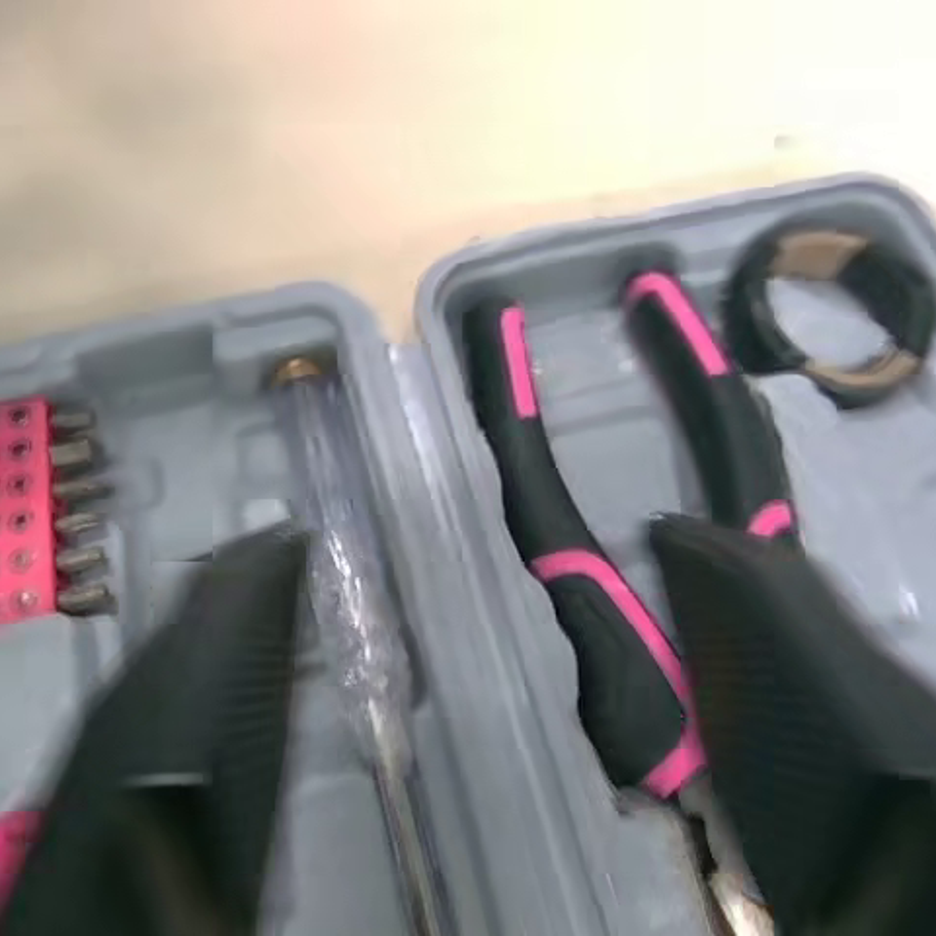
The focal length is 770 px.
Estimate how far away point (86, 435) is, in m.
0.159
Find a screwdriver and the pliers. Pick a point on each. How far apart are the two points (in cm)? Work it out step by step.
Screwdriver: at (353, 613), depth ≈ 14.0 cm
Pliers: at (636, 706), depth ≈ 12.9 cm
Offset across the image ≈ 5.1 cm
Depth offset = 14.0 − 12.9 = 1.1 cm
Straight-line distance = √(offset across the image² + depth offset²) = √(5.1² + 1.1²) = 5.2 cm
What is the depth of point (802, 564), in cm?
8.0
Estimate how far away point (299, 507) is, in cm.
15.2
